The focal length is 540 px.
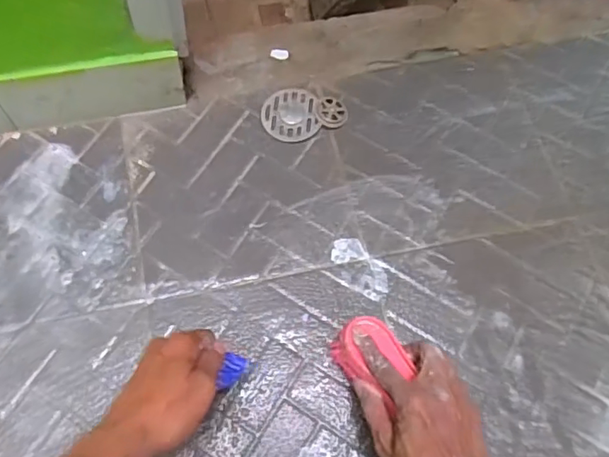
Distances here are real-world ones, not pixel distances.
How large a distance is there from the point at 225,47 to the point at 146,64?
14.7 centimetres

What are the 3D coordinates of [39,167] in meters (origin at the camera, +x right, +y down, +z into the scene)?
(-0.311, -0.072, 0.616)

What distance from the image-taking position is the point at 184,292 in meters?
0.577

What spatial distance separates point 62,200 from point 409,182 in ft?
1.323

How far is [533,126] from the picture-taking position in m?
0.690

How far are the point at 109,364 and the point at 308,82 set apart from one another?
40.9 centimetres

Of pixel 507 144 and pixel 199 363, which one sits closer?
pixel 199 363

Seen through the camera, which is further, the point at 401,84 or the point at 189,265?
the point at 401,84

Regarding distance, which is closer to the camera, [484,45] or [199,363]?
[199,363]

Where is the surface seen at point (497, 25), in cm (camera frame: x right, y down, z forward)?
(25.2, -26.6, 72.7)

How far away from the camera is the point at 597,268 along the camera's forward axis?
24.63 inches

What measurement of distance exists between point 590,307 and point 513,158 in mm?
190

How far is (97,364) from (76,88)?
0.304 metres

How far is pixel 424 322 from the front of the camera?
58.3 centimetres

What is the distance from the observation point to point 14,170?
24.11 inches

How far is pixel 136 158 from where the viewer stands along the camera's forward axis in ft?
2.063

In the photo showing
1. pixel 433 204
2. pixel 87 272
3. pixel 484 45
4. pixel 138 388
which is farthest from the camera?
pixel 484 45

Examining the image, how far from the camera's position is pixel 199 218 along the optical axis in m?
0.608

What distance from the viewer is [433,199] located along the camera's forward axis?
0.639 m

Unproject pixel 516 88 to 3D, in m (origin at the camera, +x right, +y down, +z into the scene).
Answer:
(0.268, -0.178, 0.708)

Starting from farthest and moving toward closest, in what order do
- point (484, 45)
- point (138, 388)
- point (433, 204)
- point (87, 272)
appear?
point (484, 45) → point (433, 204) → point (87, 272) → point (138, 388)

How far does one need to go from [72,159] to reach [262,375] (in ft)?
1.102

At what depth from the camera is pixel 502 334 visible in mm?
584
